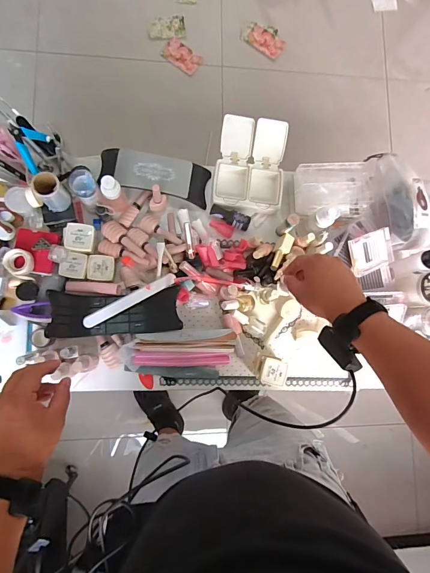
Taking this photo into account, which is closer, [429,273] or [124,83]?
[429,273]

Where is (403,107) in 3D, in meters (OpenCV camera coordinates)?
(0.937, -0.890, 1.722)

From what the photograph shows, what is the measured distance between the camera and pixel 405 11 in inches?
66.70

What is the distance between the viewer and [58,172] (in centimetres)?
60.6

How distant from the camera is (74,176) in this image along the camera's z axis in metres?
0.592

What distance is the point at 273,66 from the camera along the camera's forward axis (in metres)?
1.552

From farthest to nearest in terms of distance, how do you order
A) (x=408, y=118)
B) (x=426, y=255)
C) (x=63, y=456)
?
(x=408, y=118) → (x=63, y=456) → (x=426, y=255)

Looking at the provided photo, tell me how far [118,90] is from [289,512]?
165.6 cm

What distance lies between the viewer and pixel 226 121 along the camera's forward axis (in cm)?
67.7

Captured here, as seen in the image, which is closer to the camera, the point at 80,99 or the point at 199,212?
the point at 199,212

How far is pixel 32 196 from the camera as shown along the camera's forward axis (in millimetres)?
578

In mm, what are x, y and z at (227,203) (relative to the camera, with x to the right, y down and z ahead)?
(24, -162, 675)

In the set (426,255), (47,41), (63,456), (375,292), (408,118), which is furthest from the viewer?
(408,118)

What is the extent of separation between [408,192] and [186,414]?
109.5cm

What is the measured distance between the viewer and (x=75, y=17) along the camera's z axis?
1438 millimetres

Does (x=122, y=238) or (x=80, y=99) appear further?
(x=80, y=99)

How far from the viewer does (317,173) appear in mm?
667

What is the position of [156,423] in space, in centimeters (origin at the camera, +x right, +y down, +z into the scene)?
(-21.5, 50.4, 127.4)

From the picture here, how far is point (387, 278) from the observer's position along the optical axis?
687mm

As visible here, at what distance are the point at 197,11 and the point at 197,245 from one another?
142.4 centimetres

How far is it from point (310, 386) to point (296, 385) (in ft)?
0.093

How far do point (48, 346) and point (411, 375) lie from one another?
0.575 meters

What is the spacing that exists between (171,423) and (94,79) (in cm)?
142.9
